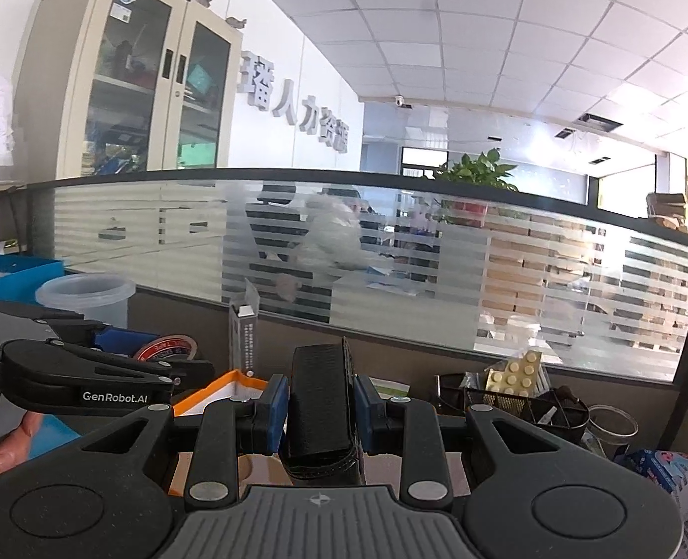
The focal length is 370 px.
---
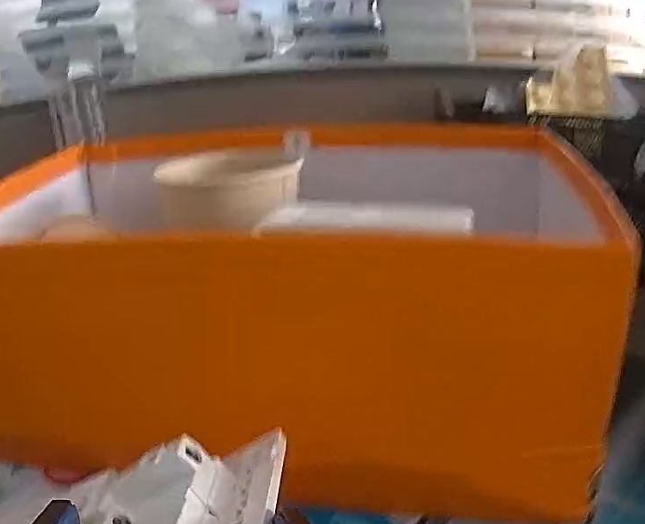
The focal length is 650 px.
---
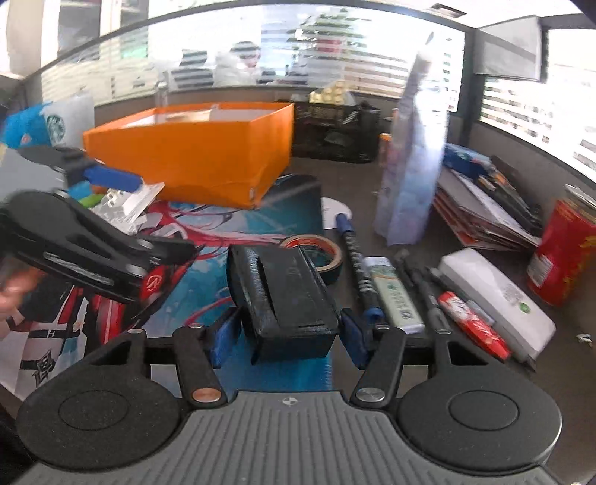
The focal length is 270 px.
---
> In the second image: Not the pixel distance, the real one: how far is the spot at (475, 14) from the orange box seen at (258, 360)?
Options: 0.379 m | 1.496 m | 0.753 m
0.379 m
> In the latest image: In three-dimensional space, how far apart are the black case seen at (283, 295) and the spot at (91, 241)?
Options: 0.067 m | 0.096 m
0.096 m
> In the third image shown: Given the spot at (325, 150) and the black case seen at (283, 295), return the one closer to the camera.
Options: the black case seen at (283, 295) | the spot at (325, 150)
the black case seen at (283, 295)
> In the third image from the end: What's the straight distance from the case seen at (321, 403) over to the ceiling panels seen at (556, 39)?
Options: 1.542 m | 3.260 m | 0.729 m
3.260 m
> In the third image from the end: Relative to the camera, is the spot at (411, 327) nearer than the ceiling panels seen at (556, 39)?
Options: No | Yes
Yes
